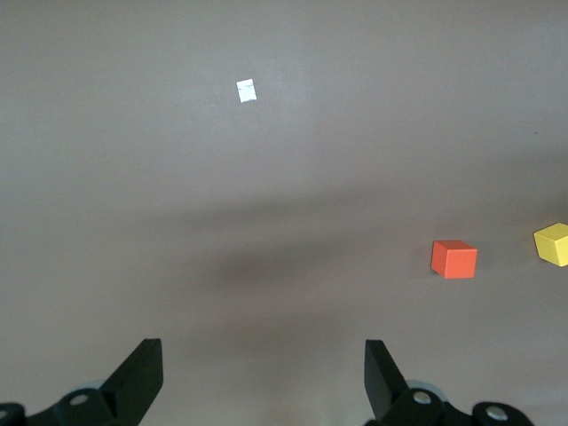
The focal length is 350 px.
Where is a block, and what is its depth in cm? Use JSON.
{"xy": [454, 257], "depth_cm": 54.1}
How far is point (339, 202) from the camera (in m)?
0.558
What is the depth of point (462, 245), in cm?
56.2
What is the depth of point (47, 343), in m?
0.575
